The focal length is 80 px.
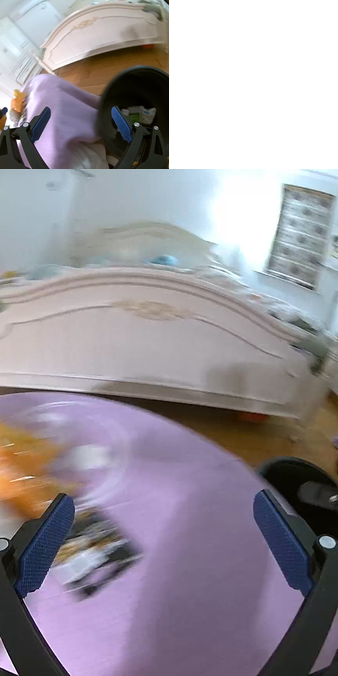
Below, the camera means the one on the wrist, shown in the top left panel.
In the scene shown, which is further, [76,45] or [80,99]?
[76,45]

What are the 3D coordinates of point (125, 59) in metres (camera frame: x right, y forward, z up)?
(0.505, 0.866, 0.302)

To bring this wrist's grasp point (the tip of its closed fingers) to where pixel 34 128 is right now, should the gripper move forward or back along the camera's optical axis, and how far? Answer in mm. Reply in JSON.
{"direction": "back", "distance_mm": 67}

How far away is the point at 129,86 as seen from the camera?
0.922ft

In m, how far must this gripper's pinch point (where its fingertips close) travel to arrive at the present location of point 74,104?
0.070

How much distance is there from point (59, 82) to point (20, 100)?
0.717ft

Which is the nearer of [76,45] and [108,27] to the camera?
[108,27]

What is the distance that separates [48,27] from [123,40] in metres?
2.680

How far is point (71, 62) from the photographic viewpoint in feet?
3.816

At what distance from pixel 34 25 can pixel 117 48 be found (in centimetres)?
281.7

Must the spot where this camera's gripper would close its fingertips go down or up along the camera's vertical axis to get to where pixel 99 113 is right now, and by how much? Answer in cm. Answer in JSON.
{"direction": "down", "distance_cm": 3.8}

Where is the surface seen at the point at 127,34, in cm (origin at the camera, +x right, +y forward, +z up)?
(46.9, 64.3, 53.0)

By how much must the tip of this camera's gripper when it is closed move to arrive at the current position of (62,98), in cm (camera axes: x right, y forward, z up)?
(-4.5, 4.9, 0.8)

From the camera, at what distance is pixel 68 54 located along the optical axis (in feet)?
3.420

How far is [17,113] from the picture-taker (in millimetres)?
217

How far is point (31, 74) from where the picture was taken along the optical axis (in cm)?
204.1

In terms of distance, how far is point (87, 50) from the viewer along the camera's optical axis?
3.096 feet

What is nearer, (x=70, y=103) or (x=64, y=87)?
(x=70, y=103)

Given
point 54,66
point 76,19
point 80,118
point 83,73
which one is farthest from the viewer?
point 54,66

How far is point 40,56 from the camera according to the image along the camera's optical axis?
44.24 inches

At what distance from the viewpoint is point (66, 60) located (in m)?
1.148

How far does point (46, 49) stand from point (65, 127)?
1.168m

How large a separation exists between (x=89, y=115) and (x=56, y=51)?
105.1 centimetres

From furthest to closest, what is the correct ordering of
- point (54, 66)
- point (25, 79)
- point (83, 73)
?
point (25, 79) → point (54, 66) → point (83, 73)

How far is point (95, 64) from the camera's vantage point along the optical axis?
43.01 inches

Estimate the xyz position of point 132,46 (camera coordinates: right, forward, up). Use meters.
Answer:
(0.691, 0.922, 0.543)

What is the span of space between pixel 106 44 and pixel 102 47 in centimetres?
6.9
